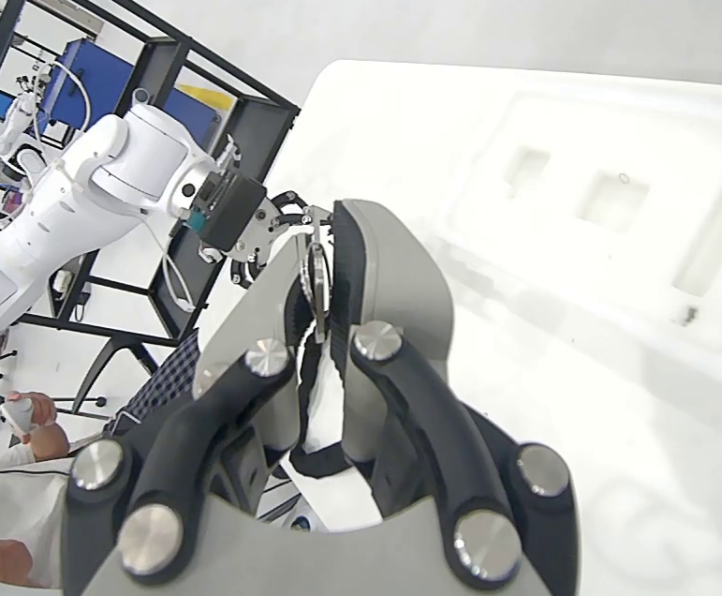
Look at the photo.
[INFO] measured depth of the key at x=316, y=269: 11.2 centimetres.
[INFO] measured depth of the surface at x=633, y=4: 103.5 centimetres.
[INFO] the surface at x=272, y=399 or the surface at x=148, y=309 farther away: The surface at x=148, y=309.
